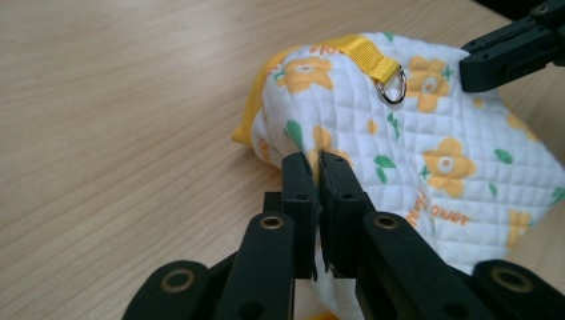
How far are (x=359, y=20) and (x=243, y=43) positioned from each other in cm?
14.1

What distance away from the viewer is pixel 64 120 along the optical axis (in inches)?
7.47

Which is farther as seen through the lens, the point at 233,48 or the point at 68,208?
the point at 233,48

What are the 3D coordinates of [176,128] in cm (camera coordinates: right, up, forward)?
(-7.4, 2.2, 20.0)

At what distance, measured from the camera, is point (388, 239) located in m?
0.06

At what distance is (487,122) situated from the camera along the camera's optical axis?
168mm

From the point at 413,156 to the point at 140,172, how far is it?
159mm

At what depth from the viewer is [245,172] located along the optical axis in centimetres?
18.8

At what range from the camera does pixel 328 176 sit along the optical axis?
87mm

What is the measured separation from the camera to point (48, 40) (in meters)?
0.23

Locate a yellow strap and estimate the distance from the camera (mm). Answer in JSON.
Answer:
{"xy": [363, 55], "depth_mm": 140}

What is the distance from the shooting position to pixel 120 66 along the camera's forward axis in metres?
0.23

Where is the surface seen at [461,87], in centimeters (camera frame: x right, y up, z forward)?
(10.4, 4.2, 16.7)

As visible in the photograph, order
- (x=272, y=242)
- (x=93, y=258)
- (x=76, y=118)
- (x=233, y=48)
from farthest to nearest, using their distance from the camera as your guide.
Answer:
(x=233, y=48) → (x=76, y=118) → (x=93, y=258) → (x=272, y=242)

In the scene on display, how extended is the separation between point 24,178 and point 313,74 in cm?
17.3

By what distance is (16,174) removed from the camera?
6.49 inches

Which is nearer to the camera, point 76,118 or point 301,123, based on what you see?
point 301,123

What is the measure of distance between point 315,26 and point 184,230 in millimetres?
242

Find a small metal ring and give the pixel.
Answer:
[392, 87]
